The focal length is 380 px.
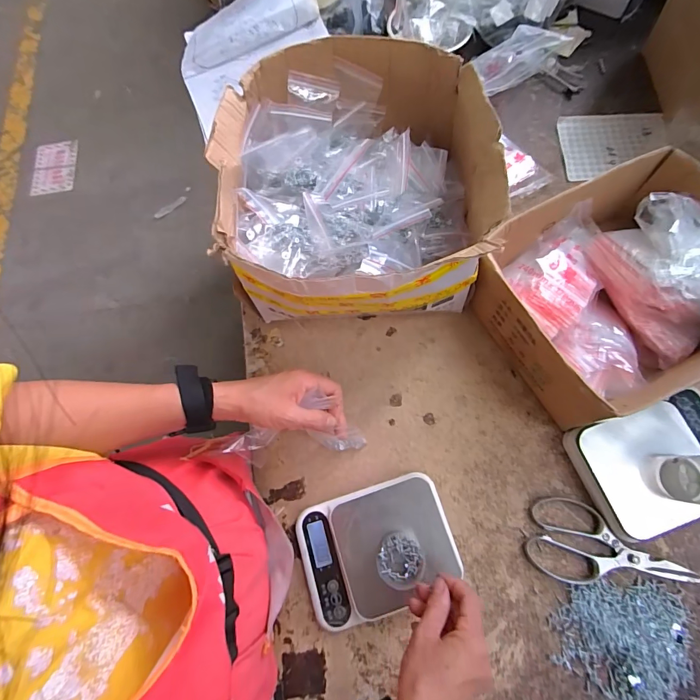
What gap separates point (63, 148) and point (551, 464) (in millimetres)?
2635

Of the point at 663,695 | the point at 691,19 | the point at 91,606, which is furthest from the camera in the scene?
the point at 691,19

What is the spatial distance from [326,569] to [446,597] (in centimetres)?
17.2

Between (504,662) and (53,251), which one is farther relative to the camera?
(53,251)

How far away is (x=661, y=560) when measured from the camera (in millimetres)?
456

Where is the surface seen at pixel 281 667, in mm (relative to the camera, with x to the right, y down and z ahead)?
(-85, 397, 479)

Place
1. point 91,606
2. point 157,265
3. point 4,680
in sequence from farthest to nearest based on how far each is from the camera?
point 157,265 → point 91,606 → point 4,680

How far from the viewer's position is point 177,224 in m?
1.789

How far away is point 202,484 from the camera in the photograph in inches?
17.76

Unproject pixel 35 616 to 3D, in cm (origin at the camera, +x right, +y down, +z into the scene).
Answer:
(-15.3, 13.0, 19.1)

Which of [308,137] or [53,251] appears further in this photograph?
[53,251]

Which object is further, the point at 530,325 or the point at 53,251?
the point at 53,251

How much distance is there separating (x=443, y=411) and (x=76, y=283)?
6.647 ft

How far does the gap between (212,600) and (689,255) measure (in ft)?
2.151

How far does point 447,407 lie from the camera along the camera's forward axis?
0.546 meters

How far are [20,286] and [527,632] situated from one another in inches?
95.55

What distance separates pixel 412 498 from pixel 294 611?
21.0 centimetres

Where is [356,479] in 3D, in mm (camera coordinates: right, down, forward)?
(10, 181, 528)

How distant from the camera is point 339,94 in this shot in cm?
52.1

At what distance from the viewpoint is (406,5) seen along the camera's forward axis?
0.743 meters

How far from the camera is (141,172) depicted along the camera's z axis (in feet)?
6.662

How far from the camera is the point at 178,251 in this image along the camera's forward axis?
71.19 inches

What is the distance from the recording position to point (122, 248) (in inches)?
72.50
